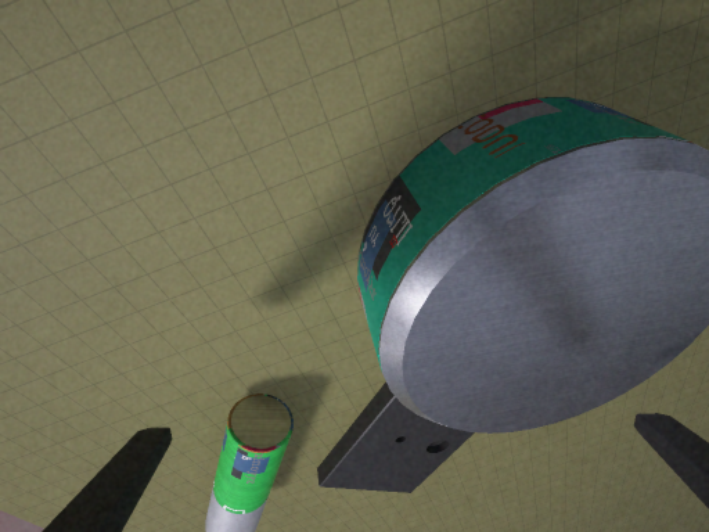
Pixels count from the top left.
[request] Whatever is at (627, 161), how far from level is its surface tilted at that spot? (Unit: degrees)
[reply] roughly 45 degrees
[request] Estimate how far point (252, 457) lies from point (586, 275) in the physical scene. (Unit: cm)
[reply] roughly 10 centimeters
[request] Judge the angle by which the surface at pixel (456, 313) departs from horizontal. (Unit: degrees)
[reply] roughly 0 degrees
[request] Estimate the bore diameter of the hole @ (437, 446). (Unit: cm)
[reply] roughly 1 centimeter
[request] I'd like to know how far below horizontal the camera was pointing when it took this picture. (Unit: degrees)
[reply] roughly 52 degrees
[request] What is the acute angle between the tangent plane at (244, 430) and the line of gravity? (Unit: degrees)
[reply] roughly 0 degrees
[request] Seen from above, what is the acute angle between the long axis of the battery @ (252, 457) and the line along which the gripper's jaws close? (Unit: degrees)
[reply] roughly 71 degrees
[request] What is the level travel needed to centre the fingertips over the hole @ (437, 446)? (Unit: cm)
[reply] roughly 8 centimeters
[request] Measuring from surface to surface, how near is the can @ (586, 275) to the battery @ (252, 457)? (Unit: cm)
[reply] roughly 4 centimeters
